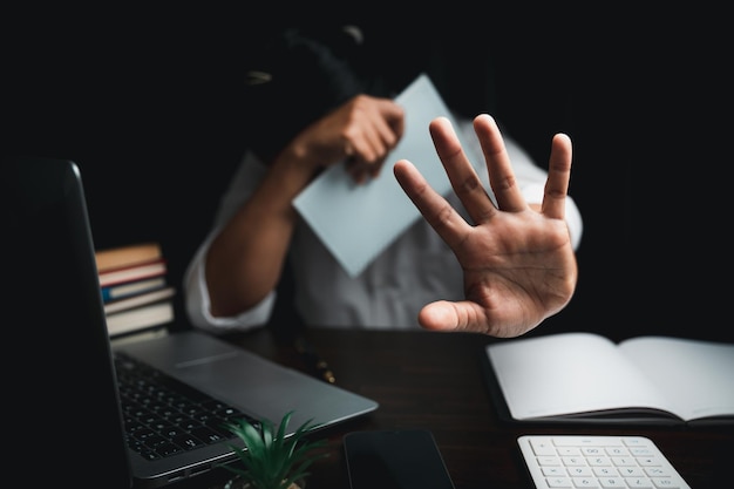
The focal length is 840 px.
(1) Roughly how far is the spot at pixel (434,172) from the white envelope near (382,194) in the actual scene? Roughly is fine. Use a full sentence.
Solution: The distance separating the spot at pixel (434,172) and the white envelope near (382,194) is roughly 3 inches.
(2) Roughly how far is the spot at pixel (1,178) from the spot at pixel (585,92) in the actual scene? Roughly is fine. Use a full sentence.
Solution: The distance separating the spot at pixel (1,178) and the spot at pixel (585,92) is roughly 35 inches.
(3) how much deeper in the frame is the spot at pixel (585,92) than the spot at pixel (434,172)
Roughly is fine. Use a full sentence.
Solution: The front-to-back separation from the spot at pixel (434,172) back to the spot at pixel (585,92) is 7 inches.
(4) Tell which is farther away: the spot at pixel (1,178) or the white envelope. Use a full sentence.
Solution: Out of the spot at pixel (1,178) and the white envelope, the one further from the camera is the white envelope.
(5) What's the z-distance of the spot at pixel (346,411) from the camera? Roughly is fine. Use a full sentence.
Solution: Measured from the camera, the spot at pixel (346,411) is 31 inches away.
